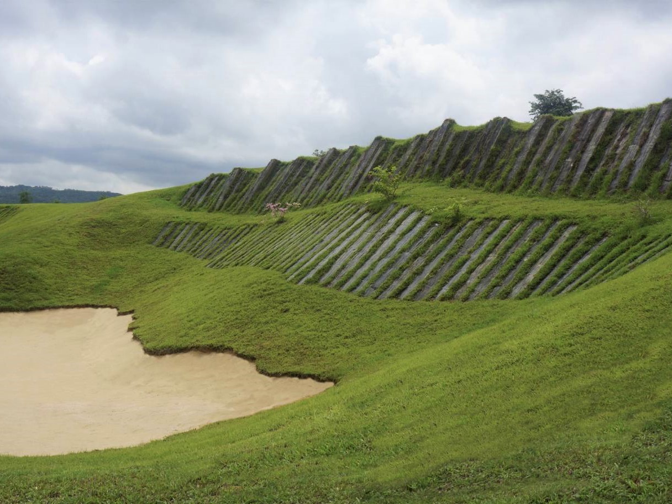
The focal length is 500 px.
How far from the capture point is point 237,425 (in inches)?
525

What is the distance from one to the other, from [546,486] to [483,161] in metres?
22.4

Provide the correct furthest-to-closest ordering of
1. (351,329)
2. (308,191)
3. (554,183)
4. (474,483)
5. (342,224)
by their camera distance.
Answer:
(308,191)
(342,224)
(554,183)
(351,329)
(474,483)

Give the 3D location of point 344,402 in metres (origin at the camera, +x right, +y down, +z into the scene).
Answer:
(0.21, 3.77, 12.41)

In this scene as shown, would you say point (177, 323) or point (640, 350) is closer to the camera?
point (640, 350)

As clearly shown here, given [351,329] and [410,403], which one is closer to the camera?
[410,403]

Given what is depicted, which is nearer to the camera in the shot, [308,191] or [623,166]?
[623,166]

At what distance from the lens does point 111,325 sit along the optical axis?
27064mm

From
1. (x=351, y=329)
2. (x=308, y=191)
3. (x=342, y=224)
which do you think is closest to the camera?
(x=351, y=329)

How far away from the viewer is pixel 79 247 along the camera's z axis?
38.2 meters

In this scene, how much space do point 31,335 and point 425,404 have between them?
79.7 feet

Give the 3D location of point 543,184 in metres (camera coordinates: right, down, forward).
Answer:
(9.71, -3.17, 23.45)

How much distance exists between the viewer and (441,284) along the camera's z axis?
18.9 meters

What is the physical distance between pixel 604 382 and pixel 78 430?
14237 millimetres

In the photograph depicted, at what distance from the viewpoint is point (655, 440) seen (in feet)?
25.1

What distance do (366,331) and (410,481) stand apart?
388 inches

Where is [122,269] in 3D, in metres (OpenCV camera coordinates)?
(-15.42, 1.30, 35.53)

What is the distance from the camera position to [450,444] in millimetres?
8995

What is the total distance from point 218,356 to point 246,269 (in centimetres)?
880

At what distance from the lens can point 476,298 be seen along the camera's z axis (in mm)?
17525

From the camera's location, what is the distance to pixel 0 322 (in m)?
27.9

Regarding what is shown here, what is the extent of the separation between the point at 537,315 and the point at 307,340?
813cm

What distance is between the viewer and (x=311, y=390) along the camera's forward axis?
15.5 meters
